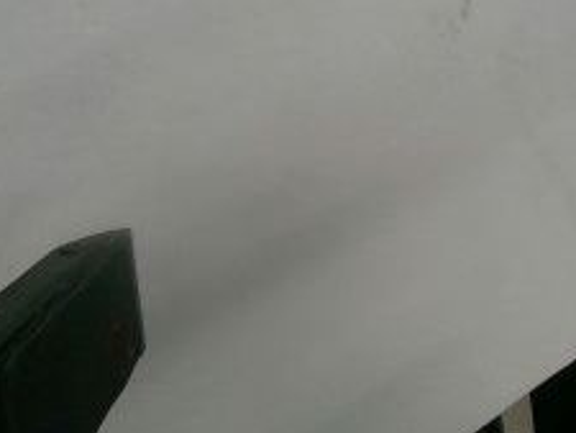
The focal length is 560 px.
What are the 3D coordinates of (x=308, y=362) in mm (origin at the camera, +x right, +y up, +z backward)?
(7, -49, -187)

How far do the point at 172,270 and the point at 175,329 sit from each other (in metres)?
0.02

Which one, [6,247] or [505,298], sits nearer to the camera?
[6,247]

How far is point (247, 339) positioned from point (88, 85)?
0.293 ft

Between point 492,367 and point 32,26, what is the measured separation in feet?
0.63

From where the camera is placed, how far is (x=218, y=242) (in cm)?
17.3

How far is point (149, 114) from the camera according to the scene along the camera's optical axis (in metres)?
0.16

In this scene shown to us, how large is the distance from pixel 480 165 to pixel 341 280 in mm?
66

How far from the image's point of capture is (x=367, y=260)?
0.620 feet

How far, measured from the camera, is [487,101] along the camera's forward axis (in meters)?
0.20

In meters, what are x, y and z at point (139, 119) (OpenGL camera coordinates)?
(-0.042, 0.028, -0.162)

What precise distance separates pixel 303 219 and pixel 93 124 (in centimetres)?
6.8

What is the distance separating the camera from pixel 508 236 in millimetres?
205

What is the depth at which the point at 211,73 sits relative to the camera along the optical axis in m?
0.17

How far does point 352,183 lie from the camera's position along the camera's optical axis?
0.602ft

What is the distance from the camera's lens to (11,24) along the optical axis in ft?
0.49

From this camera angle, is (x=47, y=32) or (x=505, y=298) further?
(x=505, y=298)

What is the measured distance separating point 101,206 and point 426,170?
10.6 centimetres

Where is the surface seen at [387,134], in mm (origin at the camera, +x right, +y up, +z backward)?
(34, 27, -185)

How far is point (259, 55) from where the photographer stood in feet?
0.56
